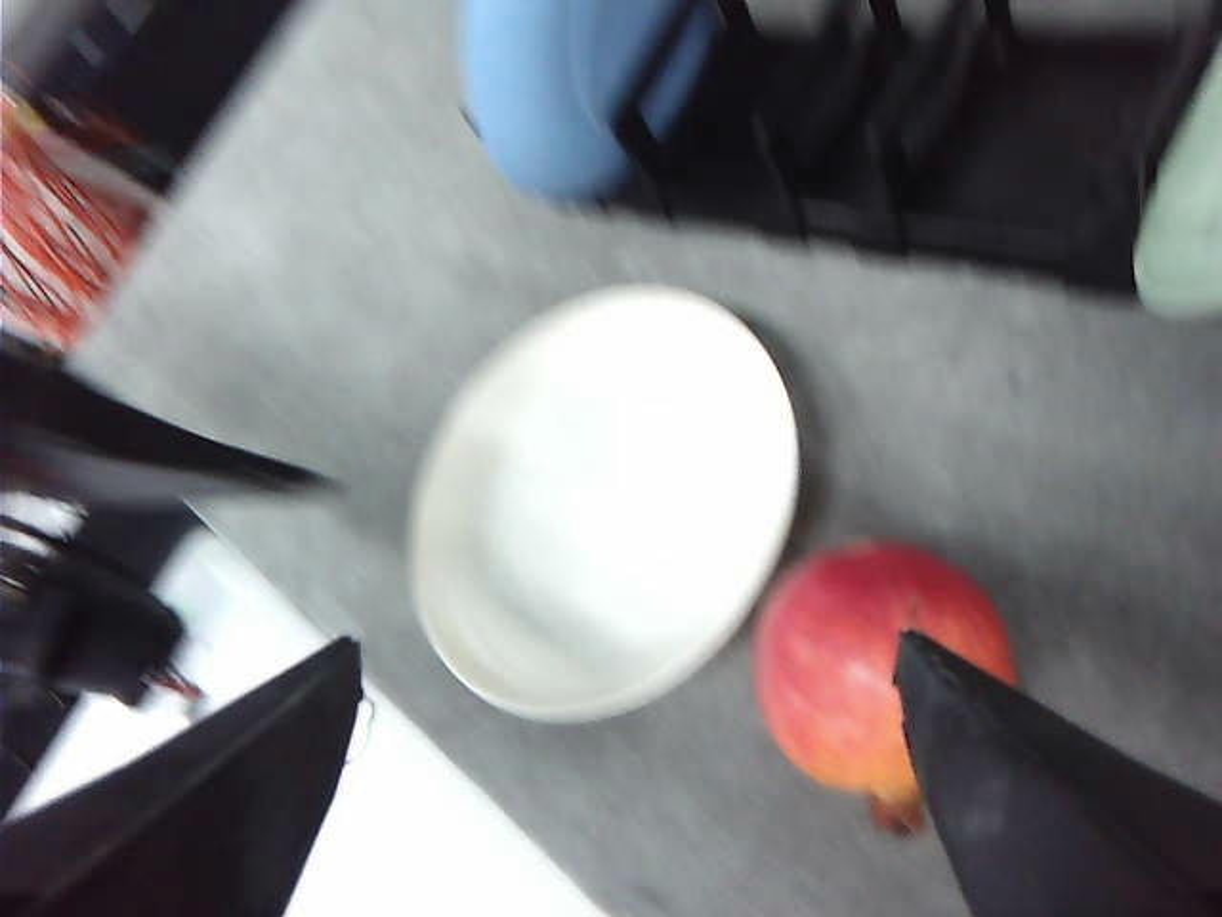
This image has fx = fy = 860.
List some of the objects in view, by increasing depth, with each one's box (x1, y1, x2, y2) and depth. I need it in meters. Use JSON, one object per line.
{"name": "red pomegranate", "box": [756, 543, 1018, 833], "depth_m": 0.260}
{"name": "blue cup", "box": [462, 0, 720, 201], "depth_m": 0.354}
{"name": "black dish rack", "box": [601, 0, 1222, 290], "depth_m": 0.370}
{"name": "white oval bowl", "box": [409, 287, 798, 722], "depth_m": 0.404}

